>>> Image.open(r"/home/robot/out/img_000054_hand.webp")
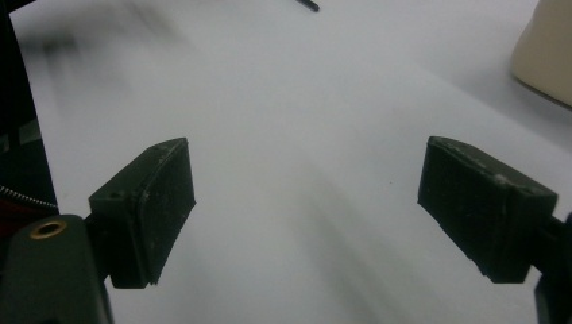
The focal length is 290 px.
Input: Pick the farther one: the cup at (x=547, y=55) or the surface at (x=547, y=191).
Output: cup at (x=547, y=55)
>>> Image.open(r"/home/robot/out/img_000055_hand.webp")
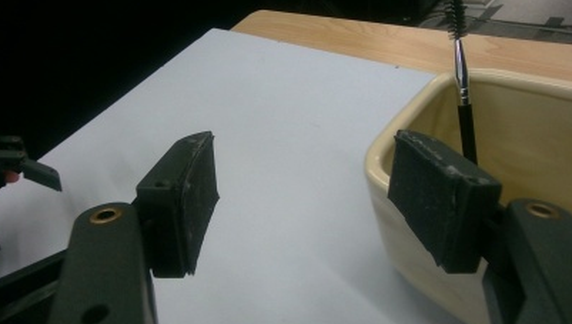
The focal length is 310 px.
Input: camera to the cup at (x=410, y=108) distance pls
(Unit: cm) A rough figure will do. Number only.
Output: 15
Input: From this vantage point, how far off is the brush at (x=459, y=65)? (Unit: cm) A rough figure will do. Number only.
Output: 15
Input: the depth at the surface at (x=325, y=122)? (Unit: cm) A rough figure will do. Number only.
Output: 32
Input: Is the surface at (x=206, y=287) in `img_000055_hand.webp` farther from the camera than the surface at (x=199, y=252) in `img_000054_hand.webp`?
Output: Yes
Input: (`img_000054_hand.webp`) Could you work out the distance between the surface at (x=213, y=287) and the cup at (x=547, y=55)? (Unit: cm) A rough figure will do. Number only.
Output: 24
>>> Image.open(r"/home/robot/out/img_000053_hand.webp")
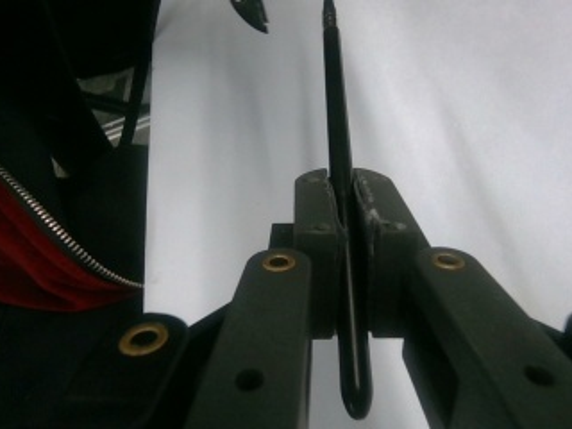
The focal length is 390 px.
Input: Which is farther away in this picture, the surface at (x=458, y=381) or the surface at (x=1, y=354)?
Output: surface at (x=1, y=354)
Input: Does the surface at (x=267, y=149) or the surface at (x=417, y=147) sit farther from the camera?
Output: surface at (x=267, y=149)
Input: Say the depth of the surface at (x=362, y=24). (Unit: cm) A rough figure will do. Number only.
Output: 26
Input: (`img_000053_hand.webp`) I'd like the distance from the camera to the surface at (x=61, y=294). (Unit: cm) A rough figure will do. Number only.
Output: 20
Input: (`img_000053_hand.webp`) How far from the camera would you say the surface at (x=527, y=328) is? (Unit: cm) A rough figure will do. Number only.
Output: 5
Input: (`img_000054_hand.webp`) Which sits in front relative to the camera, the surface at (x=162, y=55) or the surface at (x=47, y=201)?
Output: surface at (x=47, y=201)
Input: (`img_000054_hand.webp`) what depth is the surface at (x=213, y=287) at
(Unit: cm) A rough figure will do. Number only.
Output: 16
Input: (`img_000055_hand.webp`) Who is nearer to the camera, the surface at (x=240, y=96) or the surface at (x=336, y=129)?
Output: surface at (x=336, y=129)
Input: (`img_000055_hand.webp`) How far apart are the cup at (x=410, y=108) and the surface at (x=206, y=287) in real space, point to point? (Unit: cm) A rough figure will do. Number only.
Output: 20
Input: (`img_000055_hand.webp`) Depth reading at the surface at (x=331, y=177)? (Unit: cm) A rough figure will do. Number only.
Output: 27
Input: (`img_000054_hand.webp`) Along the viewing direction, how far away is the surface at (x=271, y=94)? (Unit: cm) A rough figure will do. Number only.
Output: 24
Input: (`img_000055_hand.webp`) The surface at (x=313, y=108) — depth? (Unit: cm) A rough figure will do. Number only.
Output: 34
